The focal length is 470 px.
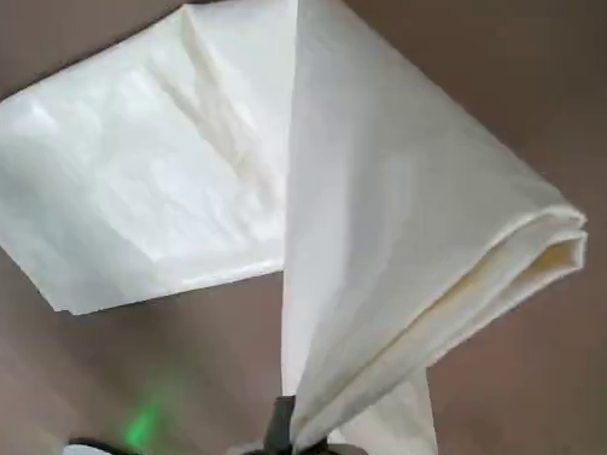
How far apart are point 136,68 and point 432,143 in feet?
1.049

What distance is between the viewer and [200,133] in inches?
16.04

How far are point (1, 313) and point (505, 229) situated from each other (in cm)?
73.5

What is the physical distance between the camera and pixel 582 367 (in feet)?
1.532

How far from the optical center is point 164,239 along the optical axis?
49.3 centimetres

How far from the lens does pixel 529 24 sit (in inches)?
12.02

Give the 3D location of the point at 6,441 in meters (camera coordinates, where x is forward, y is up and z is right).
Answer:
(0.941, -0.428, -0.592)

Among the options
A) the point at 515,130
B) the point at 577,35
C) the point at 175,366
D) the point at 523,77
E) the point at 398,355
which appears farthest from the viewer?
the point at 175,366

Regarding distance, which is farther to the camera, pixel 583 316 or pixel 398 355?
pixel 583 316

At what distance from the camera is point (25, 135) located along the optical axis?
0.456 m

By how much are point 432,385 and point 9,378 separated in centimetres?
67.8

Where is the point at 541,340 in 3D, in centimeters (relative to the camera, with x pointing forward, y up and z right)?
(46.0, -11.7, 24.5)

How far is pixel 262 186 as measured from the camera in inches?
16.74

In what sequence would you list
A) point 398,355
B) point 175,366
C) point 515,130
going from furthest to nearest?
point 175,366 → point 515,130 → point 398,355

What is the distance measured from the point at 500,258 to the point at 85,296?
578 mm

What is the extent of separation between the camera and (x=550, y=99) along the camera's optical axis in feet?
1.075

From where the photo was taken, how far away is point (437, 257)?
10.8 centimetres

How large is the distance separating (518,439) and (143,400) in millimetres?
542

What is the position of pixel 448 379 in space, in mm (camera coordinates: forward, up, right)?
(526, -177, 169)

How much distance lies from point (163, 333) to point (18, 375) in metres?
0.336

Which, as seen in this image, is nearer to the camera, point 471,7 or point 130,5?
point 471,7

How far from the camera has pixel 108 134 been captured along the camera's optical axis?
1.414 ft
